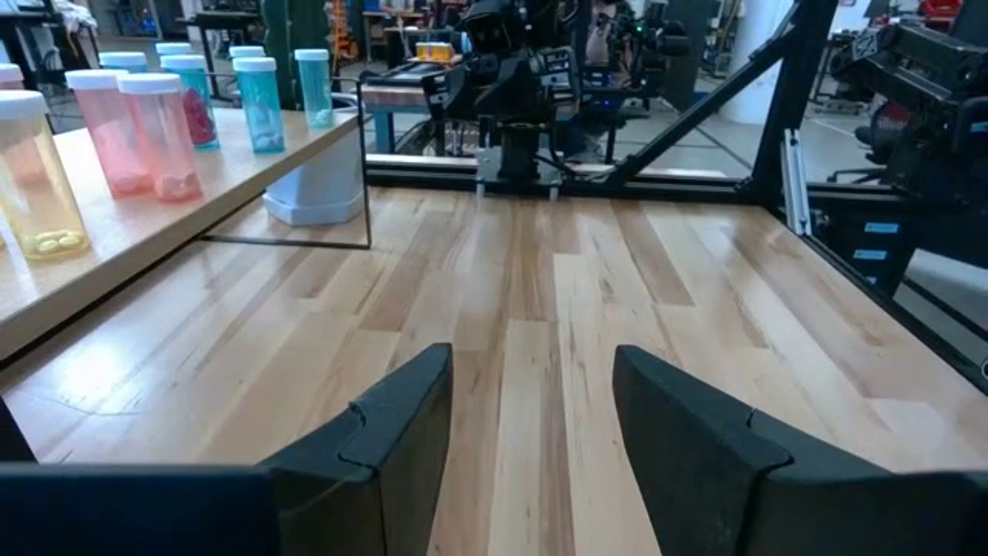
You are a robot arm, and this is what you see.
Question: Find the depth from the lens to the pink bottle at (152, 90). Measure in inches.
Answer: Roughly 9.3 inches from the viewpoint.

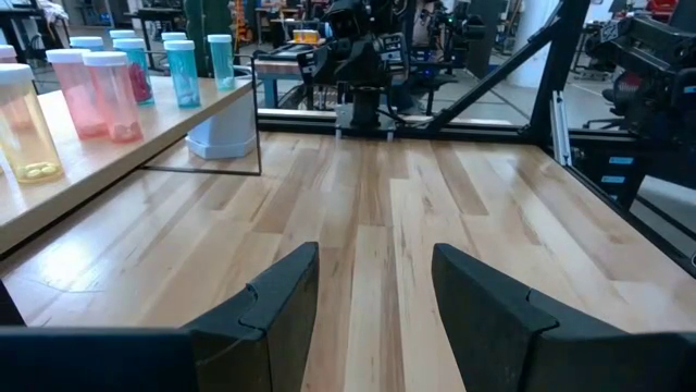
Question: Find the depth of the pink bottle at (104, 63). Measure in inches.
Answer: Roughly 9.3 inches from the viewpoint.

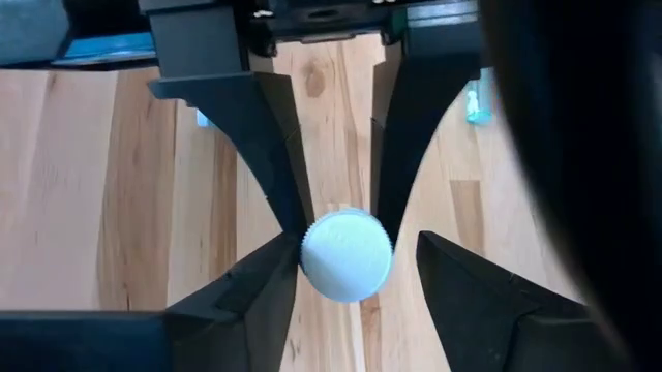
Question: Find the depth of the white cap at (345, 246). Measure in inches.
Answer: Roughly 3.7 inches from the viewpoint.

